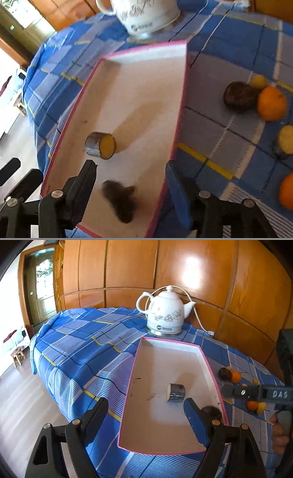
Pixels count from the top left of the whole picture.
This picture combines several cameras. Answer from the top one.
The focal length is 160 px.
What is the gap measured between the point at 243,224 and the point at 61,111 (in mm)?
376

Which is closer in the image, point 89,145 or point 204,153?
point 204,153

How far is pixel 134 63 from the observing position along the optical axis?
0.987 ft

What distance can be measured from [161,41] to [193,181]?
0.991ft

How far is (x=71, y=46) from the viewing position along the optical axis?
57.1 cm

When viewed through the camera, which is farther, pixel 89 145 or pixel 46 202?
pixel 89 145

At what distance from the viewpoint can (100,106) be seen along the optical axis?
280mm

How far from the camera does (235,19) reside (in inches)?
10.37

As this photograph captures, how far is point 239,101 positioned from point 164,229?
0.17 meters

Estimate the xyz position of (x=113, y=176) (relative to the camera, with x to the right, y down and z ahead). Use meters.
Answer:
(-0.043, 0.077, 0.200)

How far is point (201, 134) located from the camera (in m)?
0.19

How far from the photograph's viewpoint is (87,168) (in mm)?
100

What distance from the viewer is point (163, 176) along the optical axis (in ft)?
0.57

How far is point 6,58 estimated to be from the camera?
1.65 m

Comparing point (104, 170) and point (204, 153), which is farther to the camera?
point (104, 170)

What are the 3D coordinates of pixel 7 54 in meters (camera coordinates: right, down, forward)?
(-2.146, -1.037, 1.632)

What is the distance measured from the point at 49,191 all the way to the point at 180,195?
0.23 m
